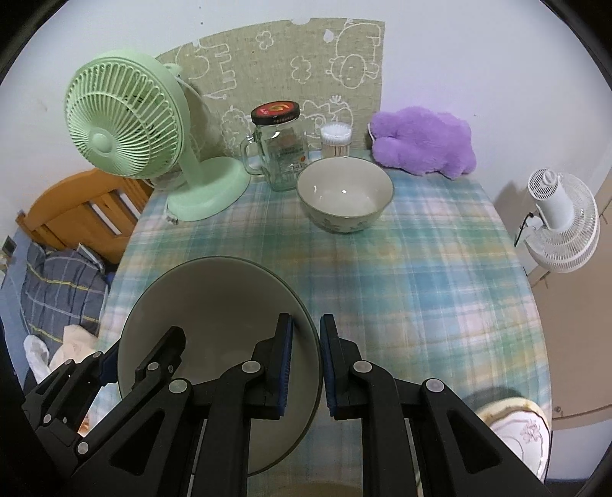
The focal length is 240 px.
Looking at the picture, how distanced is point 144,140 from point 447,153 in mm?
454

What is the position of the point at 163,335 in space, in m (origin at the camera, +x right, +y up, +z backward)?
(-0.092, -0.048, -0.129)

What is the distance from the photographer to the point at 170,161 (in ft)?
0.835

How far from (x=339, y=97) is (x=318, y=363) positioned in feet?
1.391

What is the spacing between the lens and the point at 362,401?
0.065 meters

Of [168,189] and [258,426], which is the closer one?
[258,426]

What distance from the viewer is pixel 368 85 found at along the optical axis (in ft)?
1.050

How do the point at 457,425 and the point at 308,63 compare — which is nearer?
the point at 457,425

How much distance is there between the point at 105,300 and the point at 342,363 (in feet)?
2.875

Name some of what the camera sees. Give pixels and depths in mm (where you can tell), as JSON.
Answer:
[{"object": "small patterned bowl", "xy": [345, 194], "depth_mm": 322}, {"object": "worktop", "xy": [420, 274], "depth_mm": 275}, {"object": "flowered plate", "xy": [523, 431]}]

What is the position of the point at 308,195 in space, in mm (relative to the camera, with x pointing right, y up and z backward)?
(5, 84, -293)

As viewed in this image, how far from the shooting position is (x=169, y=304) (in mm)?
132

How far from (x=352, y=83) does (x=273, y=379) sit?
44.0 cm

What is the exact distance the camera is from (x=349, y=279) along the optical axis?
0.281 metres

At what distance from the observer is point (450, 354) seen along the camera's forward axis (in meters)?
0.217

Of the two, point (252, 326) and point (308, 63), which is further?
point (308, 63)

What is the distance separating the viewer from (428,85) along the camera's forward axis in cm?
29.8

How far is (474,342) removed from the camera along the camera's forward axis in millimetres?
218
